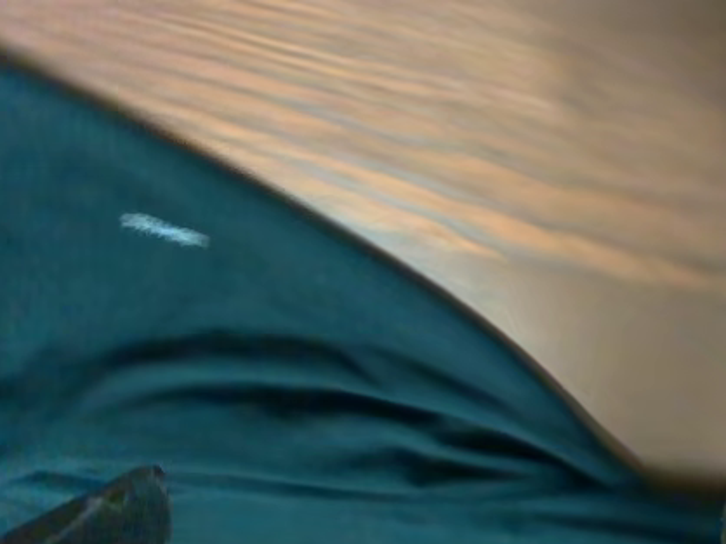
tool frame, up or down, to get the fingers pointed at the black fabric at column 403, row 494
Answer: Down
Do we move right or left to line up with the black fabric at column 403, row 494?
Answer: Left
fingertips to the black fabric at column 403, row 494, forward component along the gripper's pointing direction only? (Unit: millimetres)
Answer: 182 millimetres
